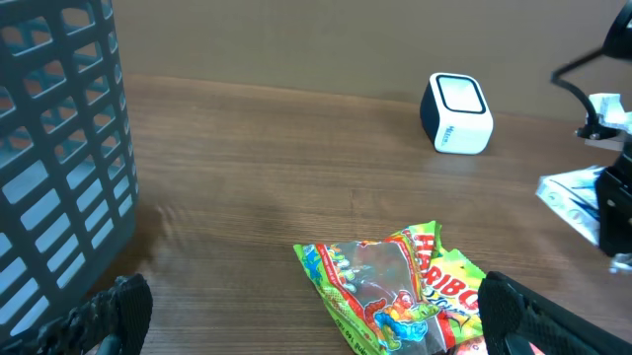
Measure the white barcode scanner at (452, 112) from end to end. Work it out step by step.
Real size ≈ 11.1 cm
Edge pixels: (420, 111), (491, 115)
Size in the image = sqrt((491 - 420)^2 + (115 - 111)^2) = 71 px
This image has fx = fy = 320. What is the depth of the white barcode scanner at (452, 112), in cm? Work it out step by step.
Distance = focal length * real size / size in the image = 320 * 11.1 / 71 = 50.0 cm
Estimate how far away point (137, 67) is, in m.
0.596
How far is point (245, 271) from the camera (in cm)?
30.8
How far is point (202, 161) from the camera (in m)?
0.426
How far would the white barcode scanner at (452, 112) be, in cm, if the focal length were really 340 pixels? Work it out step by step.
Distance = focal length * real size / size in the image = 340 * 11.1 / 71 = 53.2 cm
